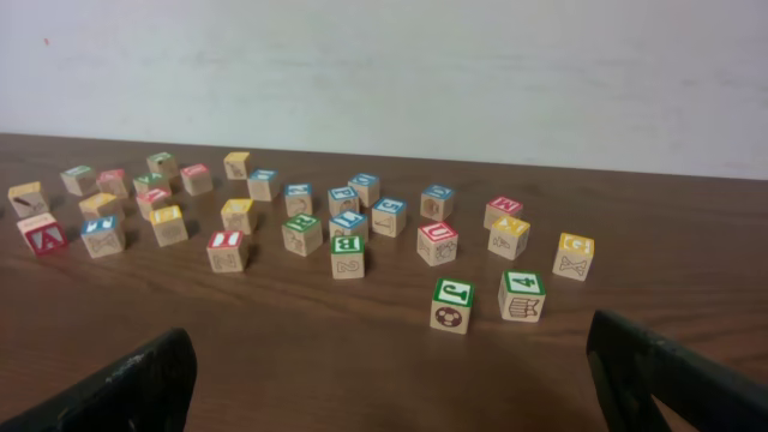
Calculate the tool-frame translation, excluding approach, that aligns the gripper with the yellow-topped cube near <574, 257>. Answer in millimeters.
180 millimetres right and 117 millimetres down

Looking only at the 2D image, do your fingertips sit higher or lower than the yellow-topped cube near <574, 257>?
Lower

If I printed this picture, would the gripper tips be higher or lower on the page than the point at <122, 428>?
Higher

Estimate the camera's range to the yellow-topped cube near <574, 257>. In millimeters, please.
Approximately 363 millimetres

